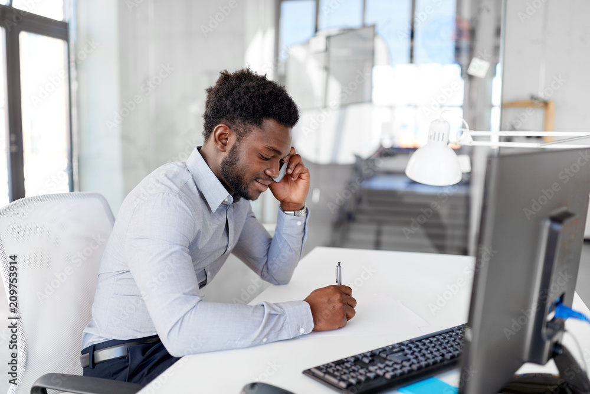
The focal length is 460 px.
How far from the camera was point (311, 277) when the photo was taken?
1.58 metres

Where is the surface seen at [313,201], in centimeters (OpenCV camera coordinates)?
(16, 4, 406)

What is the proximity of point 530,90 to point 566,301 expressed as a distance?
313 cm

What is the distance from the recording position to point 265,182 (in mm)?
1320

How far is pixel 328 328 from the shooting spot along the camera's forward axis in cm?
106

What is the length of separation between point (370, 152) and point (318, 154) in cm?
46

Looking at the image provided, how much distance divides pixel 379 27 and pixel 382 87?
475 mm

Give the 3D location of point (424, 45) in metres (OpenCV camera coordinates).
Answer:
(1.02, -1.19, 3.63)

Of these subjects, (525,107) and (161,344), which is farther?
(525,107)

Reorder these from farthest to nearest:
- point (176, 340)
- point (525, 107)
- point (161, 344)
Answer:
point (525, 107) → point (161, 344) → point (176, 340)

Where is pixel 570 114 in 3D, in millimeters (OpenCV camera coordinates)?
(2035, -611, 3426)

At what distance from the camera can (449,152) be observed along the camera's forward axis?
1.30m

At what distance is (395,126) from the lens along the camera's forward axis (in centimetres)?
375

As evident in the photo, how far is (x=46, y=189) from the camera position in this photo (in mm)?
3811

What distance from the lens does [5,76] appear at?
3.48m

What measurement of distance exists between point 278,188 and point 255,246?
0.71 feet

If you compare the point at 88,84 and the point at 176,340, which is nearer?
the point at 176,340

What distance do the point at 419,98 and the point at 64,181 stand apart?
305 cm

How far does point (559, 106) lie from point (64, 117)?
396 cm

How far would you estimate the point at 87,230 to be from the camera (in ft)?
4.16

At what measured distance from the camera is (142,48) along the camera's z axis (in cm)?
391

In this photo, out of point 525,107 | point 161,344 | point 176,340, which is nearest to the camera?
point 176,340

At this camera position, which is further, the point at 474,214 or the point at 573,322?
the point at 474,214
